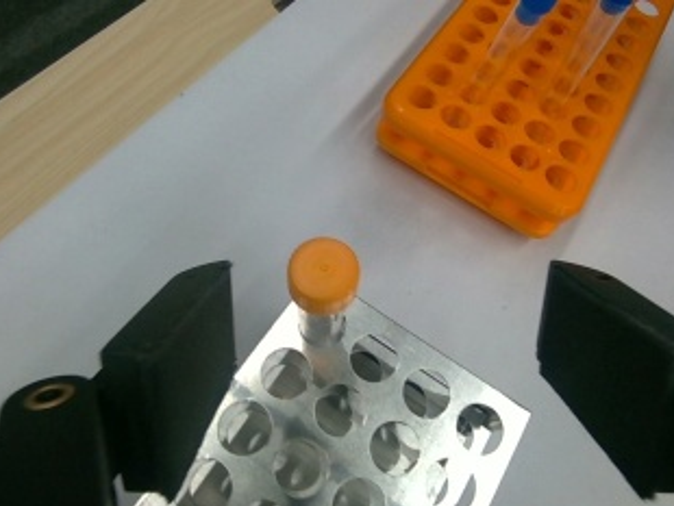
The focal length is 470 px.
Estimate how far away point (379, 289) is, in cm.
27.1
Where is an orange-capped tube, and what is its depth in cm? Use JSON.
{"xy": [322, 292], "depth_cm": 13.3}
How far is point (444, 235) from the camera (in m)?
0.29
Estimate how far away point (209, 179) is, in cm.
28.4
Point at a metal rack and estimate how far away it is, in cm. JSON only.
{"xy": [364, 433], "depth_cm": 16.9}
